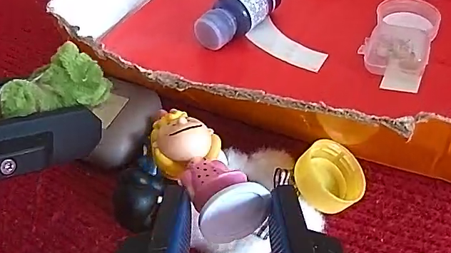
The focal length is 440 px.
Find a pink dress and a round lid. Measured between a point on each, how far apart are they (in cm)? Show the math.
Pink dress: pixel (203, 177), depth ≈ 11.8 cm
Round lid: pixel (235, 212), depth ≈ 11.0 cm
Gap in the image plane ≈ 1.2 cm
Depth gap = 11.8 - 11.0 = 0.8 cm
Straight-line distance = √(gap in the image plane² + depth gap²) = √(1.2² + 0.8²) = 1.4 cm
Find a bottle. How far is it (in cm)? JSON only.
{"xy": [247, 3], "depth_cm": 25.2}
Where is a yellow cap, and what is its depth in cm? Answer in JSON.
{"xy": [327, 174], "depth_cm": 17.7}
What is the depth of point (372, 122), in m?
0.145
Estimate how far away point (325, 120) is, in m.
0.166
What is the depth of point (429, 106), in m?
0.204
